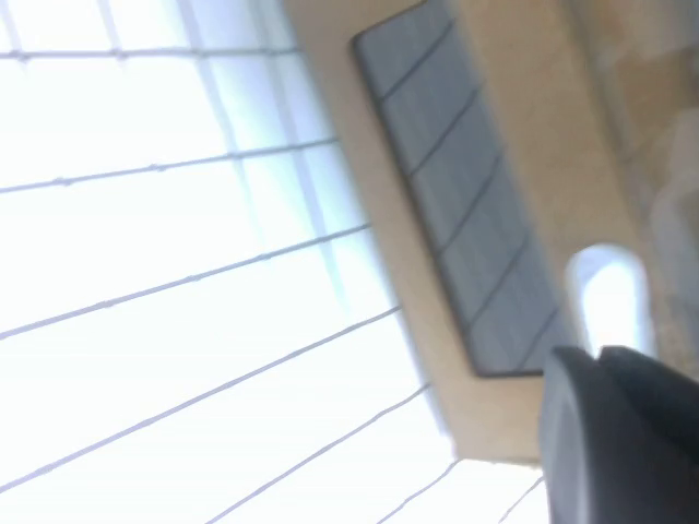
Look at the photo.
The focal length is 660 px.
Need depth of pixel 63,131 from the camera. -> 252 mm
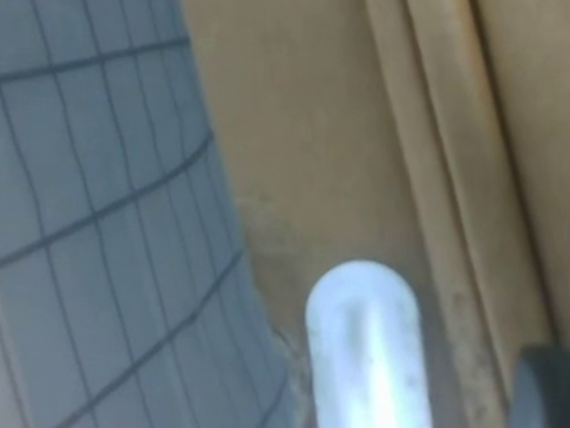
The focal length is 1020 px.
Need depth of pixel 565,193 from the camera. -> 128 mm
